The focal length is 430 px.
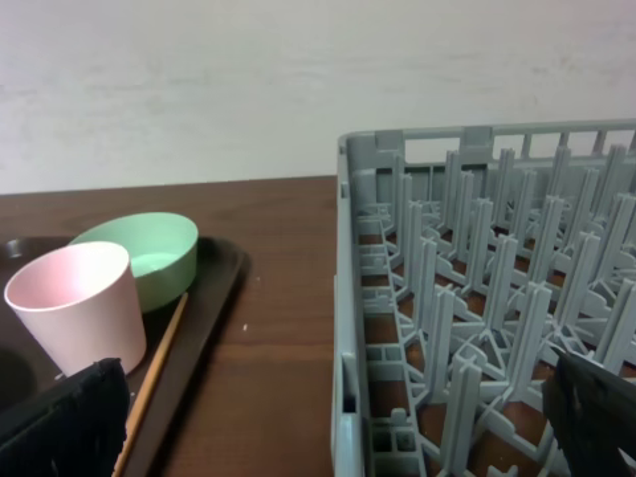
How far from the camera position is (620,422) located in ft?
0.224

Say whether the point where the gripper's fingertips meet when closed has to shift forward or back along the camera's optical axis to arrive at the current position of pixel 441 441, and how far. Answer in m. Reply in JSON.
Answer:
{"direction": "forward", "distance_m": 0.136}

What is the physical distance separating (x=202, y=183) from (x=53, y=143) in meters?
0.213

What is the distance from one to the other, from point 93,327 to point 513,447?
0.865ft

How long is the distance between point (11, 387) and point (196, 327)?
134mm

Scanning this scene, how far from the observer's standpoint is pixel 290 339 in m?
0.339

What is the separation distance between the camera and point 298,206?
54.2 centimetres

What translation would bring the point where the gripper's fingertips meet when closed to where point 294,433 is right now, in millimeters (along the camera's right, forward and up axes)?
(-17, 174, -88)

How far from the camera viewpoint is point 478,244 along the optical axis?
354 mm

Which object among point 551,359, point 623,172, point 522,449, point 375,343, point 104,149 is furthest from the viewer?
point 104,149

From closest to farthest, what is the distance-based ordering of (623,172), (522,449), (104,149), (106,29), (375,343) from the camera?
(522,449) → (375,343) → (623,172) → (106,29) → (104,149)

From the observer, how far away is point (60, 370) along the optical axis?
32.7 cm

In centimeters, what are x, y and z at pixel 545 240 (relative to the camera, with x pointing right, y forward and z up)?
(18.2, 33.7, -0.2)

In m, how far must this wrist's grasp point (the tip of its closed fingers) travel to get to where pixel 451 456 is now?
0.169

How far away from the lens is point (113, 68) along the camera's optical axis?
558mm

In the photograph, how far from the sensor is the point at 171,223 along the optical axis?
0.431 meters

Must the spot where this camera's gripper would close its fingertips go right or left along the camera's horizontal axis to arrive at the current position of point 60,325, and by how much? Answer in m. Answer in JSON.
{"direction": "left", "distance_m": 0.158}

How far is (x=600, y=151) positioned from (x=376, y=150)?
23.5cm

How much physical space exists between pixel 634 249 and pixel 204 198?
491 millimetres

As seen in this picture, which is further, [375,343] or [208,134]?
[208,134]

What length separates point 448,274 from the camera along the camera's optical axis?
0.392 metres

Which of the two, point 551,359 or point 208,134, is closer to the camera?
point 551,359

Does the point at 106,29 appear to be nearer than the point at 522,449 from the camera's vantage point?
No

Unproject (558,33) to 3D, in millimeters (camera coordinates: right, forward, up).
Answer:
(300, 523, 256)

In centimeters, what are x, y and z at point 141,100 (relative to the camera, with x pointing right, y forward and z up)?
(-23.6, 57.7, 18.5)

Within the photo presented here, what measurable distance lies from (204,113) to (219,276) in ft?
0.897

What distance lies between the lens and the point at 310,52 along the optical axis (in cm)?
54.1
